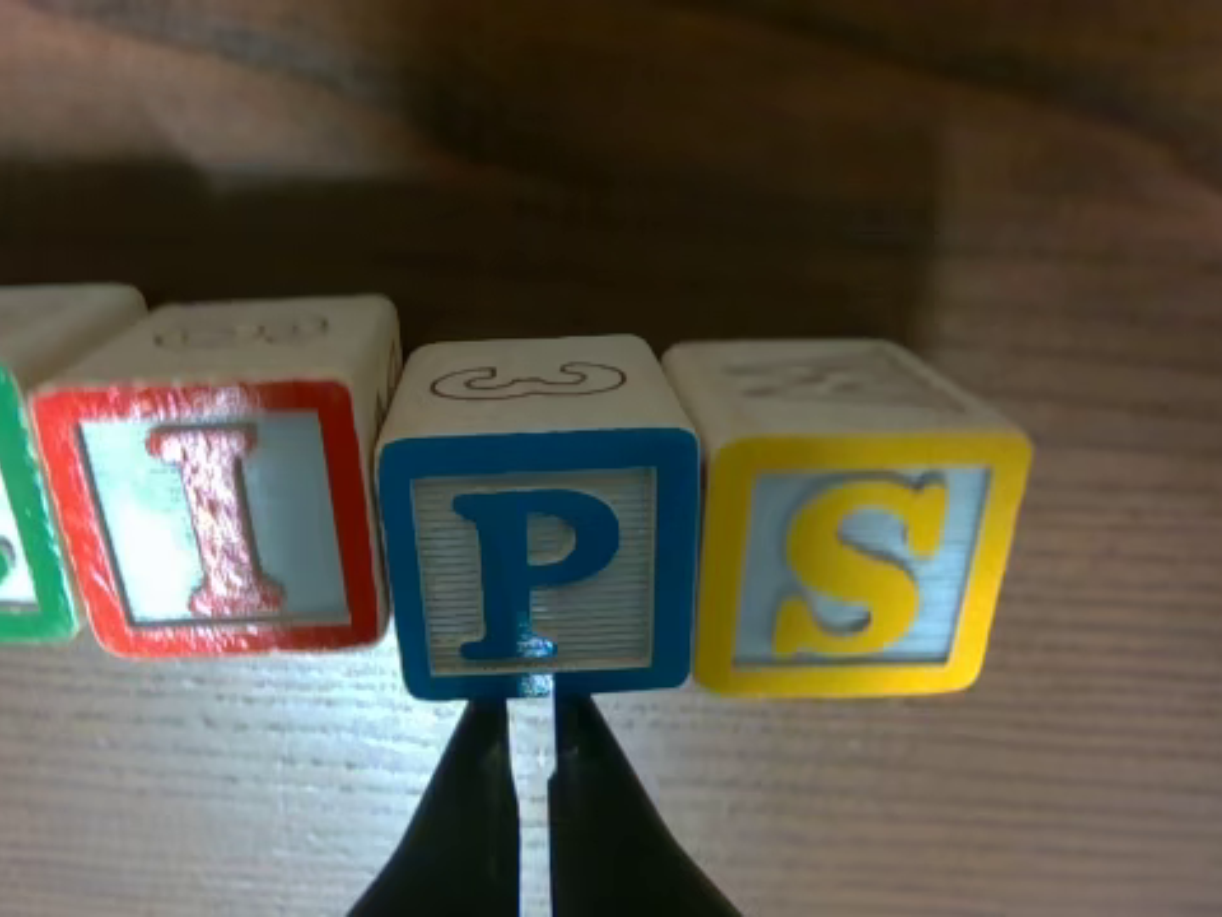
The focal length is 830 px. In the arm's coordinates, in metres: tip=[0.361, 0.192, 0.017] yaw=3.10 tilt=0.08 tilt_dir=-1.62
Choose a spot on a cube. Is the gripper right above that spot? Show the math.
Cube: at (869, 462)
Where the gripper would land: (508, 636)
Error right in the image ~ 0.032 m
Error up in the image ~ 0.038 m
Image right, in the arm's axes = (cos(yaw), sin(yaw)) = (cos(3.10), sin(3.10)) = (-0.999, 0.042)
Image up, in the arm's axes = (-sin(yaw), cos(yaw)) = (-0.042, -0.999)
Move = error right * image right + error up * image up = 0.032 * (-0.999, 0.042) + 0.038 * (-0.042, -0.999) = (-0.034, -0.037) m
New position = tip + move = (0.361, 0.192) + (-0.034, -0.037) = (0.327, 0.155) m
Distance to move = sqrt((-0.034)**2 + (-0.037)**2) = 0.050 m
Lined up (within 0.02 m)? 0.050 >= 0.02, so no
